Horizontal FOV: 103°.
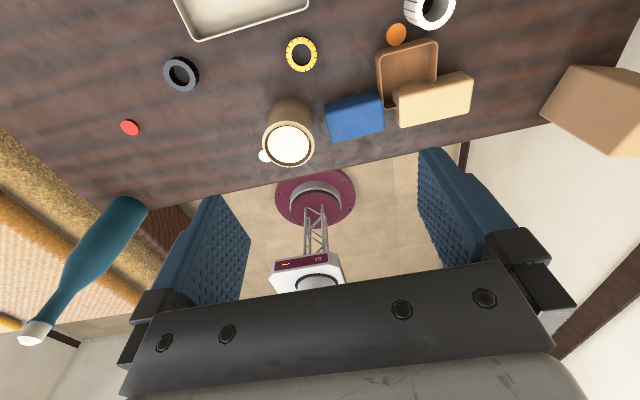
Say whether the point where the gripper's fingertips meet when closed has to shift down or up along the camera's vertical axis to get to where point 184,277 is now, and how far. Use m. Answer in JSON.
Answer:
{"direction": "down", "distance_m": 0.027}

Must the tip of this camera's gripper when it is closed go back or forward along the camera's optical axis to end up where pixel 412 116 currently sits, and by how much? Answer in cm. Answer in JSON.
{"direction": "forward", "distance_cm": 30.8}

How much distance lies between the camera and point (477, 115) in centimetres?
49.4

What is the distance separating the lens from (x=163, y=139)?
1.664 feet

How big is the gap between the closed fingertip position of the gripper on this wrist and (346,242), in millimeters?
2054

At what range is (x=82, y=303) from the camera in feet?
4.191

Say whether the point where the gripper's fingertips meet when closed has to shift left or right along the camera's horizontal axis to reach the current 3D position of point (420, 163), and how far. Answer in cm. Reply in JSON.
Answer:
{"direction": "right", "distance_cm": 4.3}

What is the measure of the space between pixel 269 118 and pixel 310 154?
0.305ft

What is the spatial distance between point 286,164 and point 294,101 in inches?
4.49

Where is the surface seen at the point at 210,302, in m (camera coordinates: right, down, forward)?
(-0.043, 0.041, 0.101)

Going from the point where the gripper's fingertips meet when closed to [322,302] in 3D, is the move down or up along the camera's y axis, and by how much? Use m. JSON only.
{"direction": "down", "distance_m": 0.025}

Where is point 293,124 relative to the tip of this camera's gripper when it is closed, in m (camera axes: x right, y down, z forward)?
(-0.042, -0.117, 0.260)

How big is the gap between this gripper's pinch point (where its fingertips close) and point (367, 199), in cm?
173.0

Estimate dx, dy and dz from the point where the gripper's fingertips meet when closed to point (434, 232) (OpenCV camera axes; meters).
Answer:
(0.050, 0.014, -0.018)

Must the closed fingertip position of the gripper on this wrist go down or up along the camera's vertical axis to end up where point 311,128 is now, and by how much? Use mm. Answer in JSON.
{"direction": "up", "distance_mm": 120}

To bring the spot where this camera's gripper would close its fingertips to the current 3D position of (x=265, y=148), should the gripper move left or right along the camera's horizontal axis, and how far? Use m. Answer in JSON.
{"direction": "left", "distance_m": 0.091}

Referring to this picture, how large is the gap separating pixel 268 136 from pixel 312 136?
88 millimetres

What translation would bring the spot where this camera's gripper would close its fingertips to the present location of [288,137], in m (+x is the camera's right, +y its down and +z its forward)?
(-0.052, -0.101, 0.278)

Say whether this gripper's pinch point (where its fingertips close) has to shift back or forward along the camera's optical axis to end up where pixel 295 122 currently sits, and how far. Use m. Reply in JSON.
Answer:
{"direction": "forward", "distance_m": 0.261}

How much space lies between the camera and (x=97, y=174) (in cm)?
55.7
